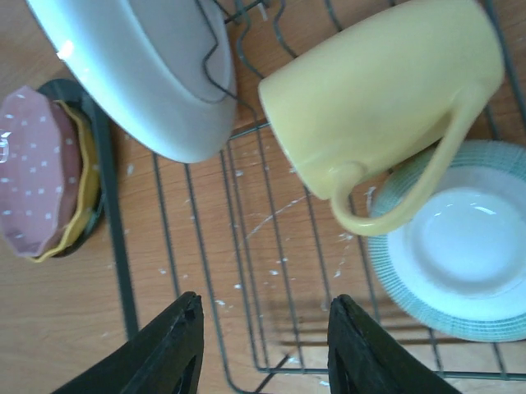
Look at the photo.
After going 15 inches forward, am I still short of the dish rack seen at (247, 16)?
No

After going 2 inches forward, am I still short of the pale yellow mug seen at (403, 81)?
Yes

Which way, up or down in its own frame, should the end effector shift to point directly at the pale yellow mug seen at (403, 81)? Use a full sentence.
To aim directly at the pale yellow mug seen at (403, 81), the end effector must shift, in its own frame, up.

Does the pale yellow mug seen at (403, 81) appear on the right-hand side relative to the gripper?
Yes

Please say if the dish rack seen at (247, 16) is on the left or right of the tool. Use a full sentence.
Relative to the gripper, the dish rack seen at (247, 16) is on the left.

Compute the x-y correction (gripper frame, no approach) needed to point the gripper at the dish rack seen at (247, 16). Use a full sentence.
To center the dish rack seen at (247, 16) on the tool axis, the gripper moves 0.7 inches to the left and 3.2 inches up.

